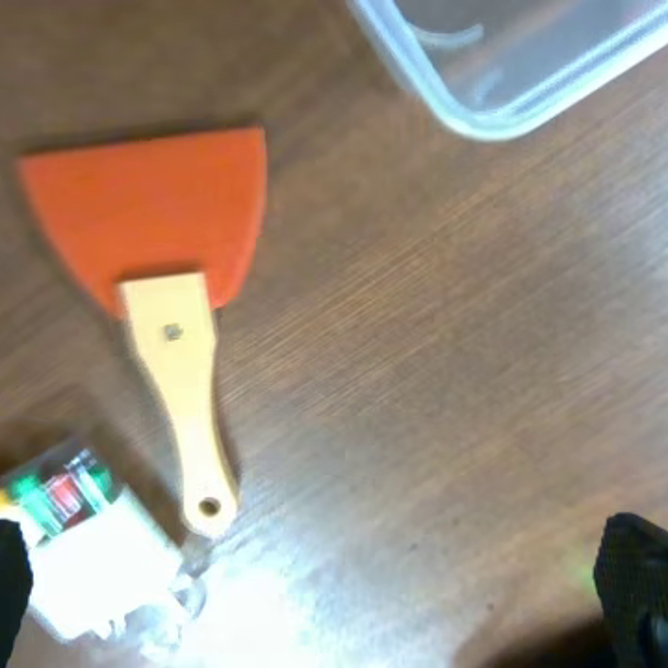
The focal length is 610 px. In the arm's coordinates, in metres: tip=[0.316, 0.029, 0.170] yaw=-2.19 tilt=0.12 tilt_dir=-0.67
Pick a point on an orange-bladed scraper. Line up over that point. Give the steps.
Orange-bladed scraper: pixel (149, 205)
Where the gripper would land: (313, 278)
Offset right in the image ≈ -0.066 m
Offset up in the image ≈ 0.033 m
Image right, in the arm's axes = (cos(yaw), sin(yaw)) = (cos(-2.19), sin(-2.19)) = (-0.580, -0.814)
Image up, in the arm's axes = (-sin(yaw), cos(yaw)) = (0.814, -0.580)
Move = offset right × image right + offset up × image up = -0.066 × (-0.580, -0.814) + 0.033 × (0.814, -0.580) = (0.065, 0.035) m
Goal = tip + move = (0.316, 0.029) + (0.065, 0.035) = (0.381, 0.064) m
Distance to move = √(0.065² + 0.035²) = 0.074 m
Already lined up (within 0.02 m)? 0.074 ≥ 0.02, so no
